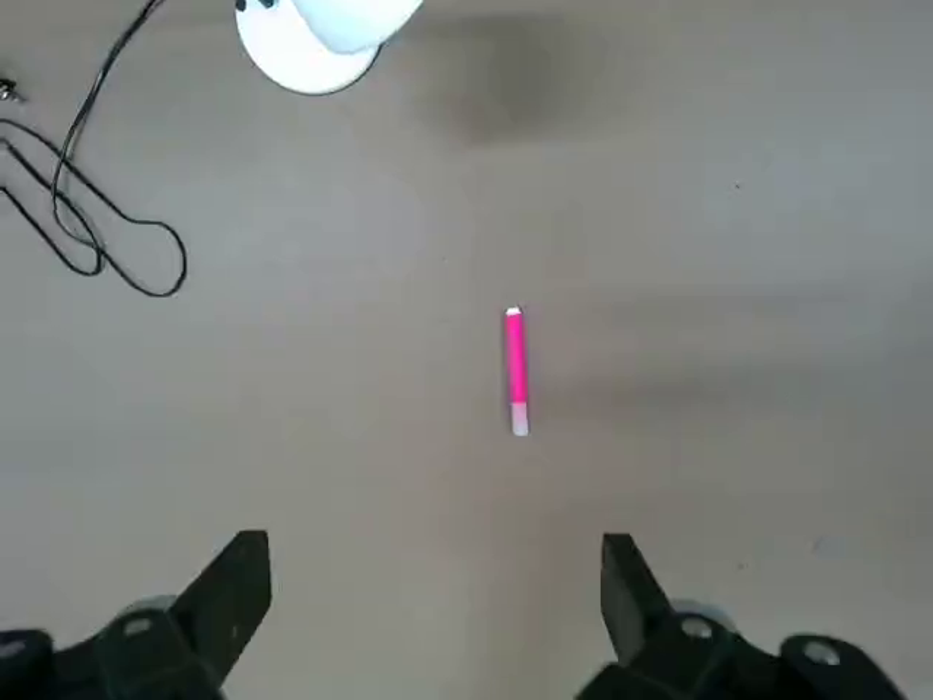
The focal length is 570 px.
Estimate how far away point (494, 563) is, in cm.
62.8
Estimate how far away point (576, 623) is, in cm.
63.8
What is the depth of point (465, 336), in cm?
58.7
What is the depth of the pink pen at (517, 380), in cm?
59.7
